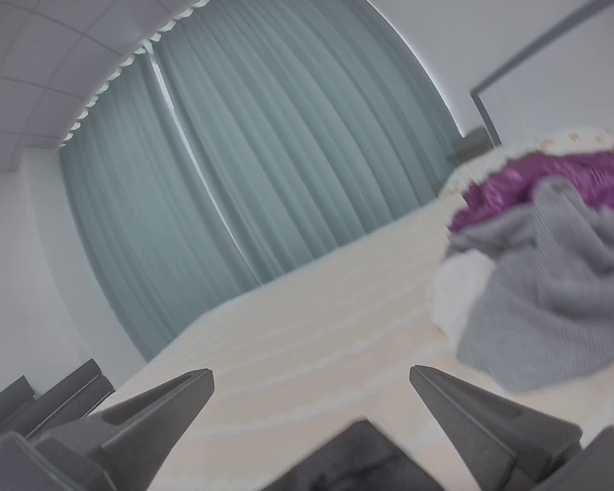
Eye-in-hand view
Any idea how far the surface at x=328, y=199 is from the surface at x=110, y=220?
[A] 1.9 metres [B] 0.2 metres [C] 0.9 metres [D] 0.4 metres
[A] 1.9 metres
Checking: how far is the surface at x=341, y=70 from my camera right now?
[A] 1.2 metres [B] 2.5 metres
[A] 1.2 metres
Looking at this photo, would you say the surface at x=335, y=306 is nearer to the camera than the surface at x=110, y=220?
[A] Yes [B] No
[A] Yes
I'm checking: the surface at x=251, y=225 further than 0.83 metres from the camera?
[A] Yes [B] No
[A] Yes
